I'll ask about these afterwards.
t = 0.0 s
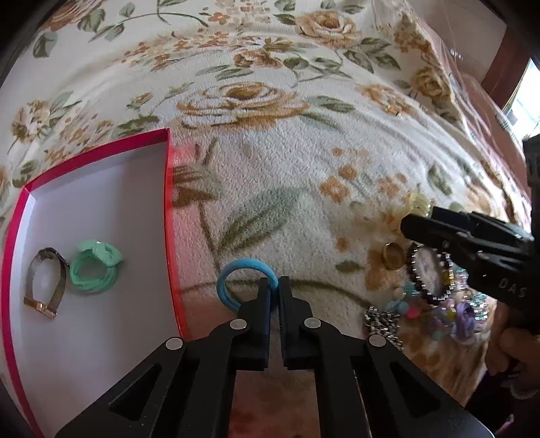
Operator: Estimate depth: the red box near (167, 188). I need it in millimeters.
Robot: 122 mm
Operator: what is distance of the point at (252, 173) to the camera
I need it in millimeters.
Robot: 145 mm
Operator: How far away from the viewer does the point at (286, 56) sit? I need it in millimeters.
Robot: 259 mm
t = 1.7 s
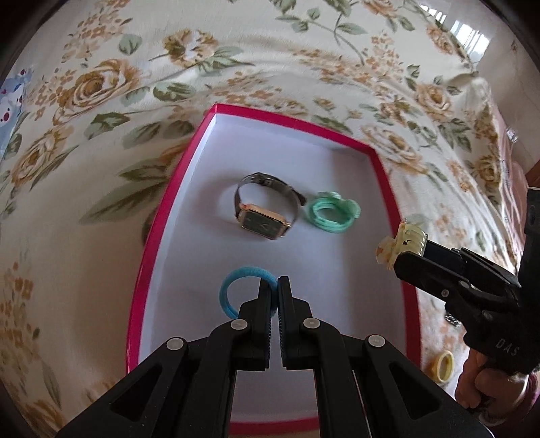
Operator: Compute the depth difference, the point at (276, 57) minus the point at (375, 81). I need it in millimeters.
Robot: -72 mm
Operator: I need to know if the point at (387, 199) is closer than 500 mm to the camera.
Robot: yep
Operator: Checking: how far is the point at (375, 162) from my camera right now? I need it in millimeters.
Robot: 240 mm
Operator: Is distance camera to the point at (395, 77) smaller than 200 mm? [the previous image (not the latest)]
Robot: nope
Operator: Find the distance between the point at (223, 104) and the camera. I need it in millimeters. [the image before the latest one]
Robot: 177 mm
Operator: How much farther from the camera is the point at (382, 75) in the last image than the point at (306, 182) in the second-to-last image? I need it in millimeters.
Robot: 225 mm
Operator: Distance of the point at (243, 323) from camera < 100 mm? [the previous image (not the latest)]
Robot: yep
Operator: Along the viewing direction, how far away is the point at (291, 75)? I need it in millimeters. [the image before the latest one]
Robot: 225 mm
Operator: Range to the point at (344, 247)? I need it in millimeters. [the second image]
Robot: 186 mm
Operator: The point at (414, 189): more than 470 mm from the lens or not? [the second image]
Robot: nope
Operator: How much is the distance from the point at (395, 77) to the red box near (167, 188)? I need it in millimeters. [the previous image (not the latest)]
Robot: 543 mm
